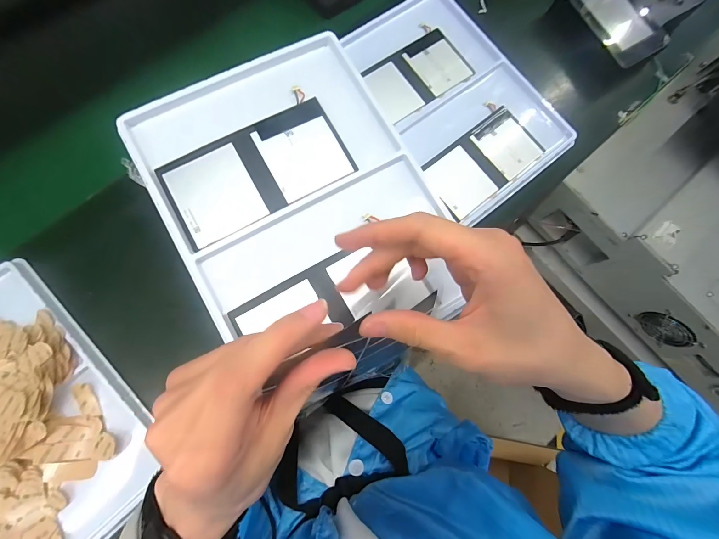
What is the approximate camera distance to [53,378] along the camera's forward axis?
1.131 feet

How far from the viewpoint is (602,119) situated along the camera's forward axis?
50.0 cm

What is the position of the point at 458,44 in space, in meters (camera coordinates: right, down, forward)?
(0.151, -0.344, 0.474)

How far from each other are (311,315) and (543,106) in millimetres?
505

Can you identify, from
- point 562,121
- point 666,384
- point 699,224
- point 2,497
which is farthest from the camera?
point 699,224

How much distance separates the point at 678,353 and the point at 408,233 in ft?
2.23

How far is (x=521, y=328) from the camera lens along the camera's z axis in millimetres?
159

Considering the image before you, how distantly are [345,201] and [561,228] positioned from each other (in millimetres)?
517

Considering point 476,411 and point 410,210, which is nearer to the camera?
point 410,210

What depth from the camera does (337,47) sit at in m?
0.34

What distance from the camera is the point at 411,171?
1.038 feet

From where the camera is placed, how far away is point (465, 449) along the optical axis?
42.1 cm

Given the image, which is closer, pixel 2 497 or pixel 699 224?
pixel 2 497

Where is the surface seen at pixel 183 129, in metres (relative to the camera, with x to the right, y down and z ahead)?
(-0.179, -0.142, 0.315)

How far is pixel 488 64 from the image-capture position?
1.539ft

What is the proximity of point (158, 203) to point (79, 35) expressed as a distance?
1.497 ft

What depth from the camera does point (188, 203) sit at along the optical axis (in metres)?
0.29

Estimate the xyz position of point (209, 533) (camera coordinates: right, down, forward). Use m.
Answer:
(-0.086, 0.151, 0.177)

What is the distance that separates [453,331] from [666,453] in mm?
228

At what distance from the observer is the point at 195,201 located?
29.5 centimetres

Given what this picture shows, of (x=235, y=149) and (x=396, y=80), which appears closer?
(x=235, y=149)

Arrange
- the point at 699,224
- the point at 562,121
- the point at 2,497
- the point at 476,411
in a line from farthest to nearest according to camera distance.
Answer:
the point at 476,411
the point at 699,224
the point at 562,121
the point at 2,497

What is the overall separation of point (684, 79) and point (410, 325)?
2.592ft
